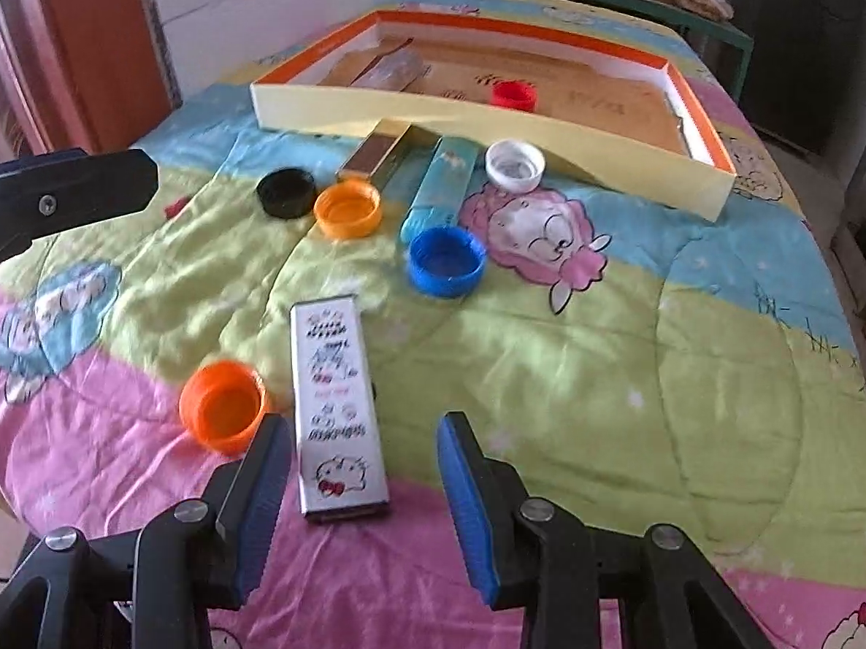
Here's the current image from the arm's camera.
Input: Looking at the white Hello Kitty box near 342,466, how wide is it?
Output: About 2.4cm across.
